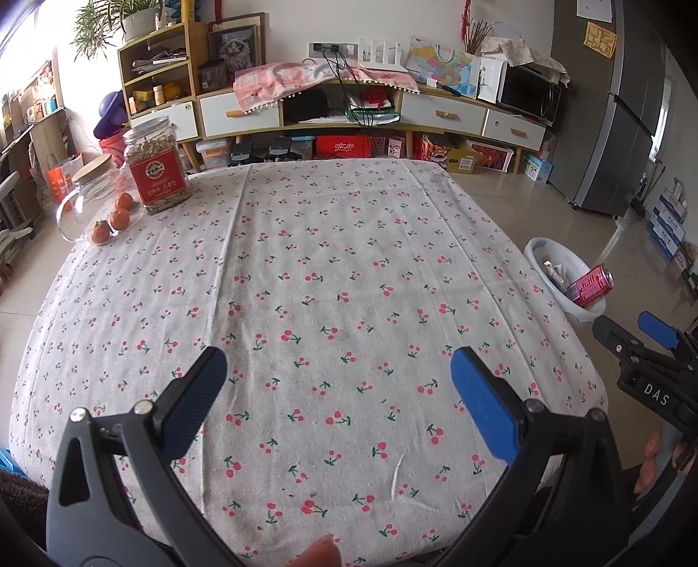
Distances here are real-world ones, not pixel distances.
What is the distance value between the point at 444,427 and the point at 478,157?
5.077 feet

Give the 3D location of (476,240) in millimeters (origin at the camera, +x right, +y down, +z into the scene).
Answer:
(195, -47, 340)

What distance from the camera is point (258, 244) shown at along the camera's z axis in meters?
0.325

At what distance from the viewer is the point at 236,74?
0.947m

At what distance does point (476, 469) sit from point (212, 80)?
1.476m

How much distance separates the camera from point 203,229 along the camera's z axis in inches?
13.30

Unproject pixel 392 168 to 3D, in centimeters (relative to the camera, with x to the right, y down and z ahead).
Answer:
(10.4, -20.2, 47.5)

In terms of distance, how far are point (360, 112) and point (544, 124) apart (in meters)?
1.145

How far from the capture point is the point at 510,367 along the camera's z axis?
210 millimetres

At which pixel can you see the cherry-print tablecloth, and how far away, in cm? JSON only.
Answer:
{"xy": [306, 262], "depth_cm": 30.5}

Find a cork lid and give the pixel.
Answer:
(92, 168)

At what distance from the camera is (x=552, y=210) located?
1.097m

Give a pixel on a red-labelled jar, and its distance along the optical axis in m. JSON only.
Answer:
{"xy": [157, 168], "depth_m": 0.328}

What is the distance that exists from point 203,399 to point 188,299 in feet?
0.683

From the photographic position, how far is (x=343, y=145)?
4.004 feet

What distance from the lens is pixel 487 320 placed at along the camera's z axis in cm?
24.9

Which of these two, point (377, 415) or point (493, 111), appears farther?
point (493, 111)

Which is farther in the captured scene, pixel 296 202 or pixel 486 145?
pixel 486 145

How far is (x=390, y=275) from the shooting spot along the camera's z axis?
0.292 meters

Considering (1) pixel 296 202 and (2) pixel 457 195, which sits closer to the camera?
(1) pixel 296 202

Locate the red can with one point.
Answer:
(590,286)
